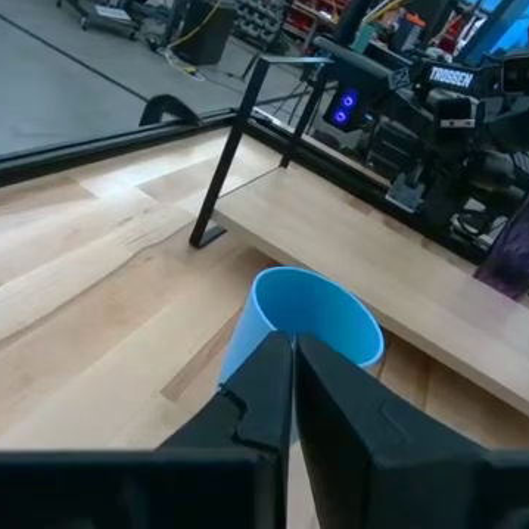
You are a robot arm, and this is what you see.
1. Estimate the straight-line distance from the gripper tips to the small bright blue cup. Round it.
About 17 cm
